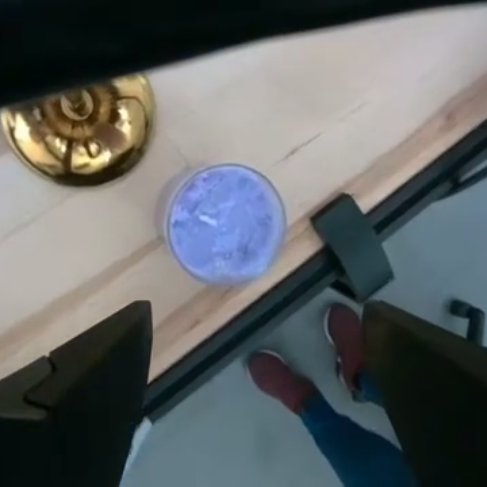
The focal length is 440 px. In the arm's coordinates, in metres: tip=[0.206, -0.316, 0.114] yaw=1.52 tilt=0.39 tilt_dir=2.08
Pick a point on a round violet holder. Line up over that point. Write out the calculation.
Round violet holder: pixel (222, 223)
Where the gripper would land: (181, 266)
Gap right in the image ≈ 0.017 m
Gap up in the image ≈ 0.018 m
Image right, in the arm's axes = (cos(yaw), sin(yaw)) = (cos(1.52), sin(1.52)) = (0.051, 0.999)
Image up, in the arm's axes = (-sin(yaw), cos(yaw)) = (-0.999, 0.051)
Move = gap right × image right + gap up × image up = 0.017 × (0.051, 0.999) + 0.018 × (-0.999, 0.051) = (-0.017, 0.018) m
Target = tip + move = (0.206, -0.316) + (-0.017, 0.018) = (0.189, -0.298) m
Distance to move = √((-0.017)² + 0.018²) = 0.025 m
Lined up before moving (within 0.02 m)? 0.025 ≥ 0.02, so no
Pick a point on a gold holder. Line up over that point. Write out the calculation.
Gold holder: pixel (77, 133)
Where the gripper would land: (181, 266)
Gap right in the image ≈ -0.039 m
Gap up in the image ≈ 0.056 m
Image right, in the arm's axes = (cos(yaw), sin(yaw)) = (cos(1.52), sin(1.52)) = (0.051, 0.999)
Image up, in the arm's axes = (-sin(yaw), cos(yaw)) = (-0.999, 0.051)
Move = gap right × image right + gap up × image up = -0.039 × (0.051, 0.999) + 0.056 × (-0.999, 0.051) = (-0.058, -0.036) m
Target = tip + move = (0.206, -0.316) + (-0.058, -0.036) = (0.148, -0.352) m
Distance to move = √((-0.058)² + (-0.036)²) = 0.068 m
Lined up before moving (within 0.02 m)? 0.068 ≥ 0.02, so no
